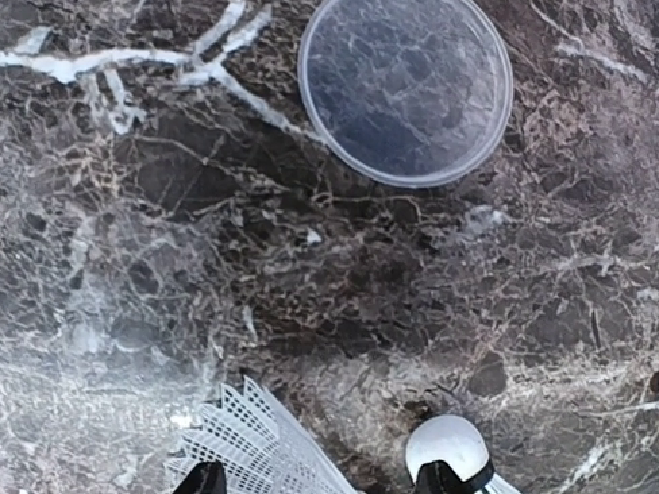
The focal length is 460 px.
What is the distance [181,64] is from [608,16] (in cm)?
15.7

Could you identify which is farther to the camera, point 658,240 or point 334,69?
point 658,240

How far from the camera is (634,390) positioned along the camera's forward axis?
0.165 metres

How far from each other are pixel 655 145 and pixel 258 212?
0.157 metres

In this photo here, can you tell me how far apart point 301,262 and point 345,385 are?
0.042 meters

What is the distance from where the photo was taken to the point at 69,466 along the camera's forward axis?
13.3 centimetres

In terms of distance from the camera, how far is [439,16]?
0.437ft

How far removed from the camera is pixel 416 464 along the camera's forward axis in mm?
134

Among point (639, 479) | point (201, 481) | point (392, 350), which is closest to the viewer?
point (201, 481)

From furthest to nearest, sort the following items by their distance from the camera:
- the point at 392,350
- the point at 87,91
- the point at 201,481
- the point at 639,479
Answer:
the point at 639,479 → the point at 392,350 → the point at 87,91 → the point at 201,481

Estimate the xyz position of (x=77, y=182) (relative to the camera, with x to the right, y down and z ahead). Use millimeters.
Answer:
(-75, -19, 123)

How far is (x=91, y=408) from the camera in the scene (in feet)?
0.432

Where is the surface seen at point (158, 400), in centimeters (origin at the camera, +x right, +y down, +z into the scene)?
(-5.4, 4.9, 13.5)

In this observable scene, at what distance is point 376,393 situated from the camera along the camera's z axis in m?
0.145

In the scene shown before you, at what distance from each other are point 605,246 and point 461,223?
63mm

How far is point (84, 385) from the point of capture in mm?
130

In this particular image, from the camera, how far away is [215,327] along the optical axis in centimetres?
13.5

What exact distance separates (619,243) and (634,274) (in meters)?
0.016

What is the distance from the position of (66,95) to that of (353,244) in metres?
0.099

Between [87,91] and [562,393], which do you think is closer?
[87,91]

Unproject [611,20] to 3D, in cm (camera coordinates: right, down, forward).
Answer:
(11.0, -8.8, 14.3)

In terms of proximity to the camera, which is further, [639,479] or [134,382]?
[639,479]

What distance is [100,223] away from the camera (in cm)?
12.6
